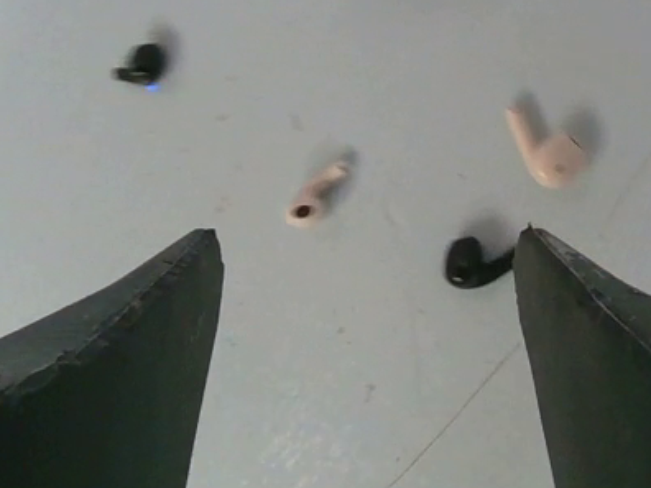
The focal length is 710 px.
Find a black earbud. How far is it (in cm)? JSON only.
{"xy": [469, 271], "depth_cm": 24.4}
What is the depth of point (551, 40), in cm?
23.3
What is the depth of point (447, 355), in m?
0.259
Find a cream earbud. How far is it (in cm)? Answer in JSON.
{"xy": [556, 156], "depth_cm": 23.4}
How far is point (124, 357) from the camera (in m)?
0.090
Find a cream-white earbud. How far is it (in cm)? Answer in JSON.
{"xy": [309, 206], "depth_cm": 27.0}
